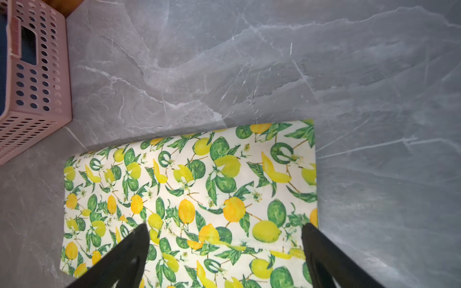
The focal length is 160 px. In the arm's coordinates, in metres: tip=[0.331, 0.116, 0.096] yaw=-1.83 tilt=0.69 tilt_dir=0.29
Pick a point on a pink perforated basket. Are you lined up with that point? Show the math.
Pink perforated basket: pixel (37, 87)
Where the gripper would land if lowered straight down: (249, 203)
Gap right in the picture ≈ -0.354 m
Gap up in the picture ≈ 0.154 m
Picture right, in the arm's axes = (cos(yaw), sin(yaw)) = (cos(-1.83), sin(-1.83)) = (-0.256, -0.967)
Picture up, in the arm's axes = (-sin(yaw), cos(yaw)) = (0.967, -0.256)
Move = gap right × picture right + gap up × picture up = -0.354 × (-0.256, -0.967) + 0.154 × (0.967, -0.256) = (0.240, 0.303) m
Goal = tip + move = (0.331, 0.116) + (0.240, 0.303) = (0.571, 0.419) m
Length of the move = √(0.240² + 0.303²) = 0.387 m
Lined up (within 0.02 m)? 0.387 ≥ 0.02, so no
